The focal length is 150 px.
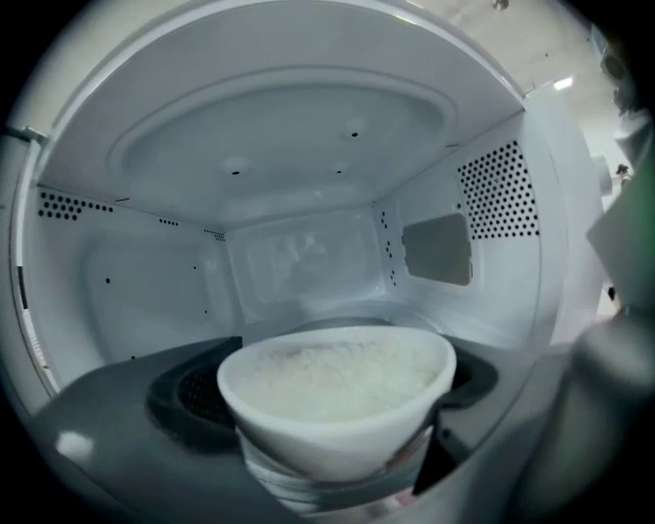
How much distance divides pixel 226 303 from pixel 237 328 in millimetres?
45

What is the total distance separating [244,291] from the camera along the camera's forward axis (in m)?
0.255

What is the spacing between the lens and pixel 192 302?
16.2 cm

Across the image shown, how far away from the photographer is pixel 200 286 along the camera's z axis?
7.23 inches

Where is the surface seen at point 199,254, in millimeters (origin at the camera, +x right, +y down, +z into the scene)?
(-195, -11, 191)

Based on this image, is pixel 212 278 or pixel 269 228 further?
pixel 269 228

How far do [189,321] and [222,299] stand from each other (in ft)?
0.247

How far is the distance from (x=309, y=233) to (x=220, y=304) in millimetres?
195

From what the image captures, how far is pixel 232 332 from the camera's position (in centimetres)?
21.3

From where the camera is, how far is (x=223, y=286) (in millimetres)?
228

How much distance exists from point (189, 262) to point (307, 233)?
194 mm

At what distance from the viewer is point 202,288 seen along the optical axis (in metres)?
0.187

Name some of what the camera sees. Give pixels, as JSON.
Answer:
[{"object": "white bowl", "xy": [343, 374]}]

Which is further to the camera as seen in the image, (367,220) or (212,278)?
(367,220)

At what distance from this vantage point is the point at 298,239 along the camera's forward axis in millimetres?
276

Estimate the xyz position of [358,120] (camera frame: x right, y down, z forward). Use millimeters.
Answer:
(23, -112, 95)

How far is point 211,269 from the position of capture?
0.212 metres
